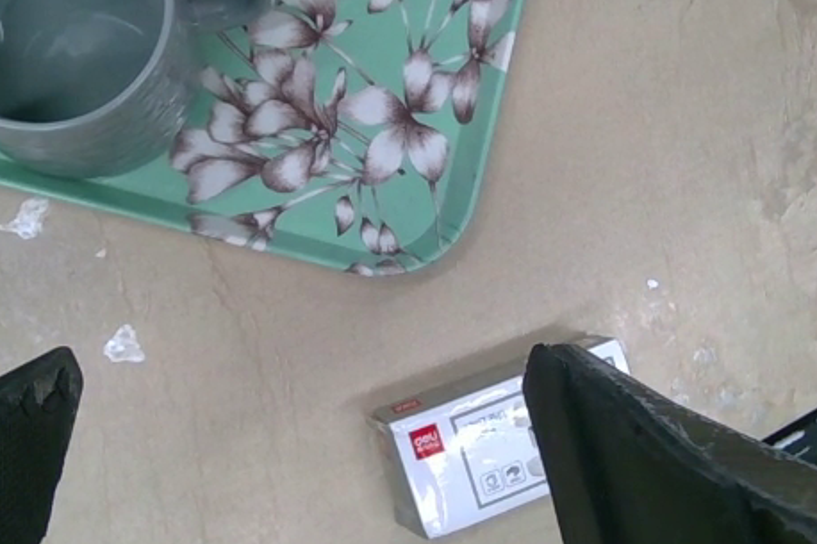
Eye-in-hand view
tool tip to the mug at (45, 9) along axis = 8.3 inches.
the small box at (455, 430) left-right relation to gripper = Right.
fingertip plane to the floral tray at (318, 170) = 6.9 inches.
the small box camera range = 12.7 inches.
